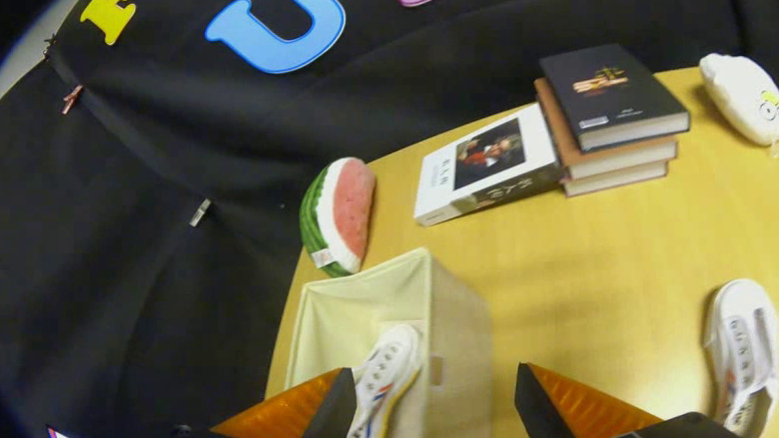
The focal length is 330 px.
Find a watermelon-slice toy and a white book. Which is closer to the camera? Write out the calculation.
Watermelon-slice toy: at (339, 214), depth: about 59.0 cm
White book: at (487, 164), depth: about 52.0 cm
Comparison: 52.0 < 59.0
Answer: white book
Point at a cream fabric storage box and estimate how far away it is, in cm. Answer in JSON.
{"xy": [442, 320], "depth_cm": 31.0}
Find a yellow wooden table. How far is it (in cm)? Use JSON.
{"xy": [607, 270], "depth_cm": 39.0}
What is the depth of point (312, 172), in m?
0.900
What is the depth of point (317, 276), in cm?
71.2
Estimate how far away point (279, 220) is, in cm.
102.8
